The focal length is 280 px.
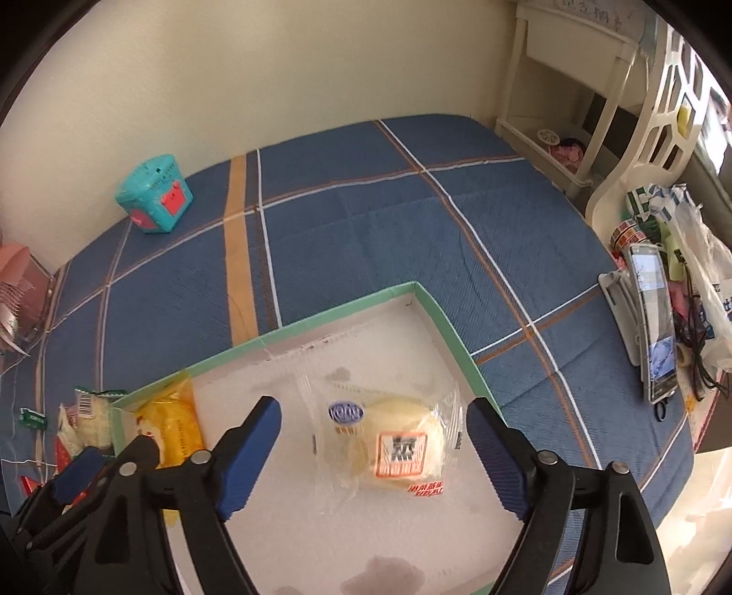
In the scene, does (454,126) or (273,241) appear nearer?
(273,241)

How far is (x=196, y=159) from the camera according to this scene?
32.6cm

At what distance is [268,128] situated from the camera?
13.27 inches

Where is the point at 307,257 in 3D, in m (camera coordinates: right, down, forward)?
(-0.060, -0.060, 0.255)

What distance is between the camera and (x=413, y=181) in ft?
0.990

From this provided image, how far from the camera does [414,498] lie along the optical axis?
0.542 feet

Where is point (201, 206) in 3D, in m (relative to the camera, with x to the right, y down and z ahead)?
(-0.227, -0.155, 0.303)

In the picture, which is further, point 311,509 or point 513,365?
point 513,365

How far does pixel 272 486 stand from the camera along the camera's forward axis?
169mm

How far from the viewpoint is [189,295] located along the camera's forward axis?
0.241 metres

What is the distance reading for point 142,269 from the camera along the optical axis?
0.260 metres

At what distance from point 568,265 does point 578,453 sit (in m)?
0.196

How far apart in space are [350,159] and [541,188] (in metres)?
0.267

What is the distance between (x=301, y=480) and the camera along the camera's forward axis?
0.172m

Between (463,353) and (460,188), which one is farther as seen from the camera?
(460,188)

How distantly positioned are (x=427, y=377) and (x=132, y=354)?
290mm

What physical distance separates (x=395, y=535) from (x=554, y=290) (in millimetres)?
257
